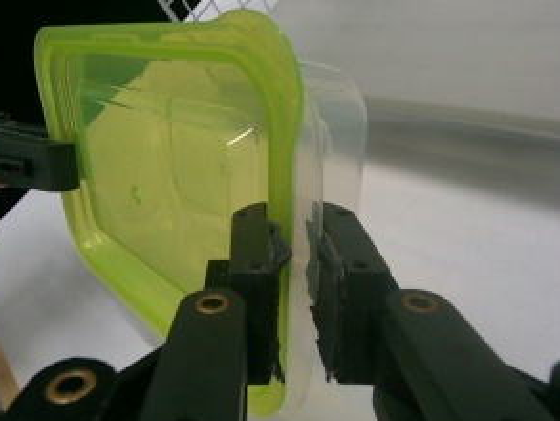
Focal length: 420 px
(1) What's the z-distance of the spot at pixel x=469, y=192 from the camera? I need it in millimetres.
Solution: 224 millimetres
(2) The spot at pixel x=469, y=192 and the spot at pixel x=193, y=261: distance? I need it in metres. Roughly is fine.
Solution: 0.15 metres
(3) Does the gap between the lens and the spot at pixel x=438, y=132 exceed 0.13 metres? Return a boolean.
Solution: True
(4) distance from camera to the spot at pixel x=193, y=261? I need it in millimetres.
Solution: 191 millimetres
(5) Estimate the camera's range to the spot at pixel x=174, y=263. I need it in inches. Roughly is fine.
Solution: 8 inches
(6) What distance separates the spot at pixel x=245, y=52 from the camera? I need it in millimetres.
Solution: 91 millimetres
